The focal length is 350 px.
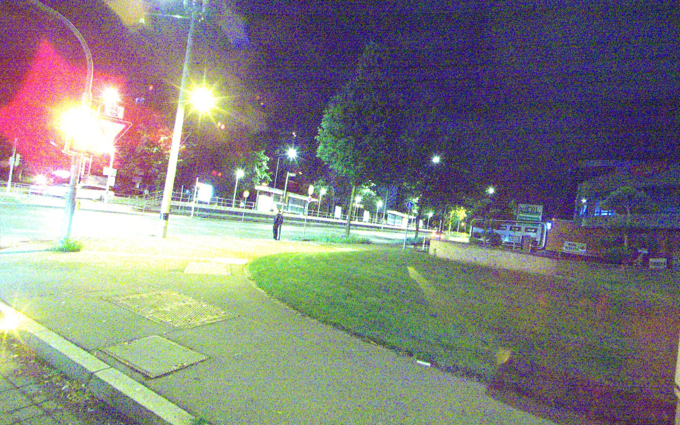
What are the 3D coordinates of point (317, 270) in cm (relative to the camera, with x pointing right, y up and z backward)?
(-52, -101, -755)

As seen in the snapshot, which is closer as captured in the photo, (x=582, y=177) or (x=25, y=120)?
(x=25, y=120)

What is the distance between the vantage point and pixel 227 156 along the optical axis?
185 ft

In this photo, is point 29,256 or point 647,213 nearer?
point 29,256

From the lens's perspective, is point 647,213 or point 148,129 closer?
point 647,213

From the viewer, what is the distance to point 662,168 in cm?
4004

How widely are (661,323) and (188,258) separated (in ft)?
31.3

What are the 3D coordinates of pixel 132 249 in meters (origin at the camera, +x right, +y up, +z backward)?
(-5.71, -0.74, -9.57)

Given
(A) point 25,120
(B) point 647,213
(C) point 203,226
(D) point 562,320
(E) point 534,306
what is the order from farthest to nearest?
(A) point 25,120
(C) point 203,226
(B) point 647,213
(E) point 534,306
(D) point 562,320

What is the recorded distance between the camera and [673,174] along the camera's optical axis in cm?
3916

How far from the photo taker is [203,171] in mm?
70593

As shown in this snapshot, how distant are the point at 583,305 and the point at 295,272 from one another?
5245mm

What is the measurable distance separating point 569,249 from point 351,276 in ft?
200

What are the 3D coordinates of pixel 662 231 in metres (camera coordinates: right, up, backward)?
(44.80, -1.31, -48.72)

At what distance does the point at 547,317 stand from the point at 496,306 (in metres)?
0.68

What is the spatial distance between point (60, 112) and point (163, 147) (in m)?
13.5

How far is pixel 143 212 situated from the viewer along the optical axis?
28485 mm

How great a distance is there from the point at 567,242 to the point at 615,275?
54.7m

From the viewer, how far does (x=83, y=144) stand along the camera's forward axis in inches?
333

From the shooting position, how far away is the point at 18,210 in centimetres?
1678

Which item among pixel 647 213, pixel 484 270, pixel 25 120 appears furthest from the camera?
pixel 25 120

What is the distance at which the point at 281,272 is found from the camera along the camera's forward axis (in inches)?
299

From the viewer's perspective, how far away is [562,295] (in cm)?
586
